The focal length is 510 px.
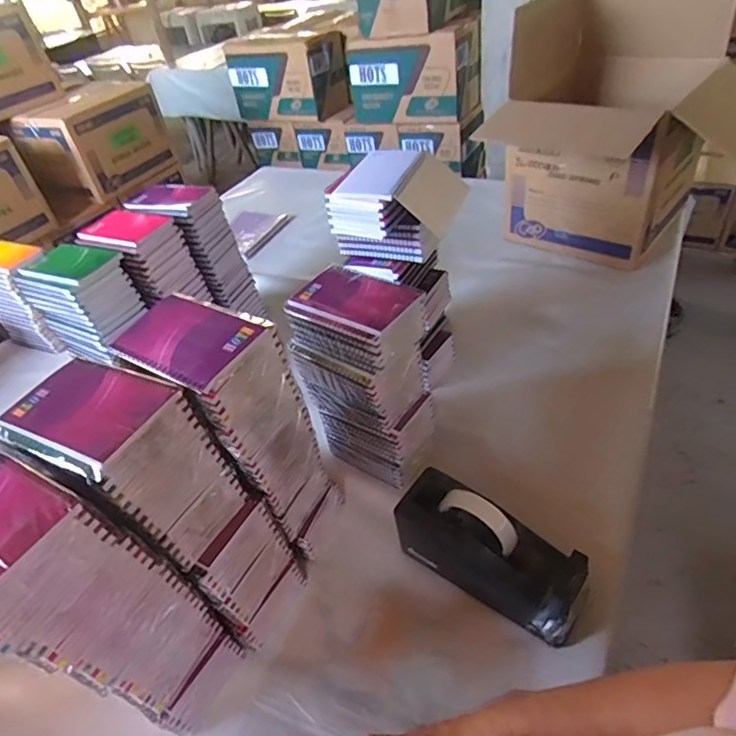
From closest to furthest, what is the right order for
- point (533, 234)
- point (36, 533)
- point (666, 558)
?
1. point (36, 533)
2. point (533, 234)
3. point (666, 558)

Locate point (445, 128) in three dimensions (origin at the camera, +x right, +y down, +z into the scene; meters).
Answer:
(0.276, -0.853, 1.820)

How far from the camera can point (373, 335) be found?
0.512m

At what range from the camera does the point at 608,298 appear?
0.925 metres

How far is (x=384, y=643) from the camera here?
1.832ft

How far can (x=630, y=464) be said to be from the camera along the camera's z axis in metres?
0.674

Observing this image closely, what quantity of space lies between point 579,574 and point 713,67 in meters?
0.957

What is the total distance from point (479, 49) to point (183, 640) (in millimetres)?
1892

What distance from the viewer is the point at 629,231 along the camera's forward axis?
941 mm

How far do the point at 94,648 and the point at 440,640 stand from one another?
1.114 feet

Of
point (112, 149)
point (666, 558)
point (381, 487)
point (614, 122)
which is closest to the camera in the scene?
point (381, 487)

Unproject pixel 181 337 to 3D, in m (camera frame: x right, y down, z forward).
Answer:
(-0.162, -0.026, 0.443)

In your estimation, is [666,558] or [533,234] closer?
[533,234]

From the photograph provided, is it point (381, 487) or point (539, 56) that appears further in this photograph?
point (539, 56)

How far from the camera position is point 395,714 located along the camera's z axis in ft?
1.660

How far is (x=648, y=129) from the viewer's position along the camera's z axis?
2.471 ft

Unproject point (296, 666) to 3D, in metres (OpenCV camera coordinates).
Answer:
(-0.077, 0.321, 0.550)

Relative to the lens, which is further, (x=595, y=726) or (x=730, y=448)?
(x=730, y=448)

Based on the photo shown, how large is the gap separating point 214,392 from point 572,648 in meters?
0.433

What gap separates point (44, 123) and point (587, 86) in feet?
5.105

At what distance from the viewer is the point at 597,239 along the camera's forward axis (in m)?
0.990

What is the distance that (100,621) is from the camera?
378mm

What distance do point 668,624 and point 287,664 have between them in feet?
3.563
